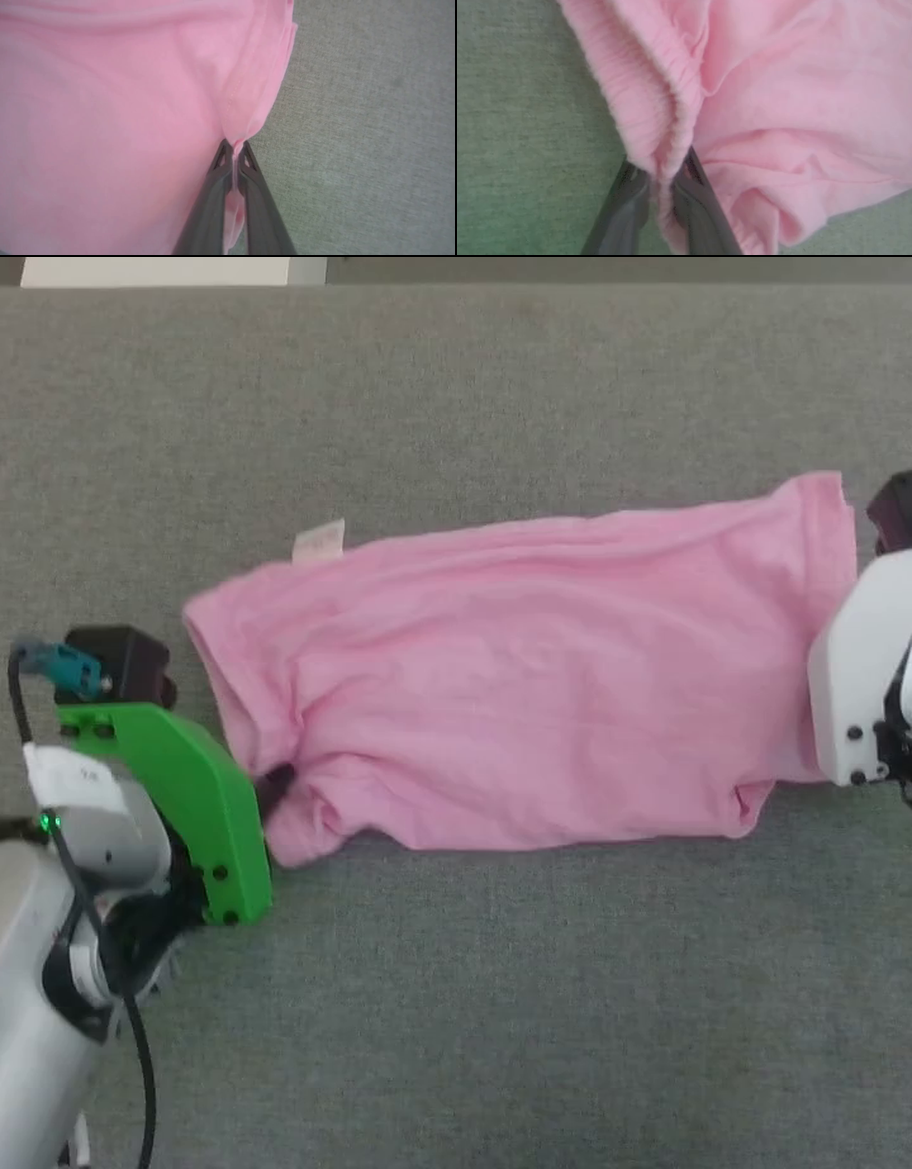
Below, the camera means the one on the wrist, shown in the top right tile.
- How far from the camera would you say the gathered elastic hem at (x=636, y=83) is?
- Estimated at 9.5 cm.
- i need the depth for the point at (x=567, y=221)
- Roughly 9.3 cm from the viewpoint.
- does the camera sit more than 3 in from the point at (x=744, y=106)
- yes
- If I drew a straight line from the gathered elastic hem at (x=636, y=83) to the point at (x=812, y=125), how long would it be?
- Close to 7.5 cm.
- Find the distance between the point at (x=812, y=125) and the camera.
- I'd say 12.2 cm.
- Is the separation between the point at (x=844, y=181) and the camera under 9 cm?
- no
